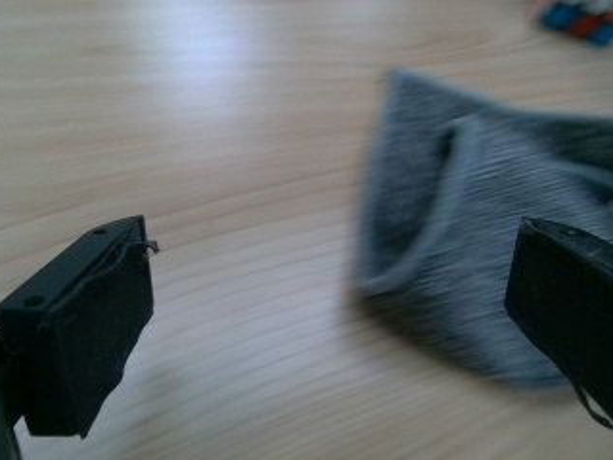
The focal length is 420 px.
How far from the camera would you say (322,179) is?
0.182 m

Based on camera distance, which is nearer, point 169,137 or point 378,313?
point 378,313

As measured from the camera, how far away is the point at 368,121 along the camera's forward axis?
210 mm

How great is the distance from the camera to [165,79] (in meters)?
0.197

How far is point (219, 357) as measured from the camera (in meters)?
0.131

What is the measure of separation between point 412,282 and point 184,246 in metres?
0.083

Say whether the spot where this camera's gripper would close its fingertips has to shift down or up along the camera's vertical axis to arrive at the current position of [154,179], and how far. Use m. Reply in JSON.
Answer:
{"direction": "up", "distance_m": 0.022}

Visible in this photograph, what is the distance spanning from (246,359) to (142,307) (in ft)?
0.166

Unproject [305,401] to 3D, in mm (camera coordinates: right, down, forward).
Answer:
(0, 53, 129)

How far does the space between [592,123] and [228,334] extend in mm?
211

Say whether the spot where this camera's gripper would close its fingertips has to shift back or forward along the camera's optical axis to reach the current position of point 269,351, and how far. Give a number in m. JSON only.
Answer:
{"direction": "forward", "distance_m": 0.023}

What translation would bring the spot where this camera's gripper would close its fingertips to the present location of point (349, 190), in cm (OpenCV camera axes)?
(1.4, -1.9, 7.0)

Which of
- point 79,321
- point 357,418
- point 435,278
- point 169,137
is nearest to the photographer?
point 79,321

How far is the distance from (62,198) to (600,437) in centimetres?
20.7

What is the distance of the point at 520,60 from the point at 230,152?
0.211 m

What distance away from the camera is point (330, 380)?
0.441ft

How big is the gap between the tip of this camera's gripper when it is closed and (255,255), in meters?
0.049

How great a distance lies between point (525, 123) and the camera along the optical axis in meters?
0.220

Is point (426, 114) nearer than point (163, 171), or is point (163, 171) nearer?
point (163, 171)

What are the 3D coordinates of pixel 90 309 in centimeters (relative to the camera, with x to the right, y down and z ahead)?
(-3.8, 1.4, 7.0)

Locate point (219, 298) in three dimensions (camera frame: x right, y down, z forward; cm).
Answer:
(-3.0, 2.3, 14.2)

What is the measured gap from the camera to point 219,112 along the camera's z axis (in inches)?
7.54

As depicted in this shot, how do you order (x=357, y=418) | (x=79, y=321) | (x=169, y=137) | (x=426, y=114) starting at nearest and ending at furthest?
(x=79, y=321) < (x=357, y=418) < (x=169, y=137) < (x=426, y=114)

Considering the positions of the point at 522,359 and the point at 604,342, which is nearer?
the point at 604,342

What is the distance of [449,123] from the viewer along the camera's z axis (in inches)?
8.30

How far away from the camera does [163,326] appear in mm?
132

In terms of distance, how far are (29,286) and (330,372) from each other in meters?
0.096
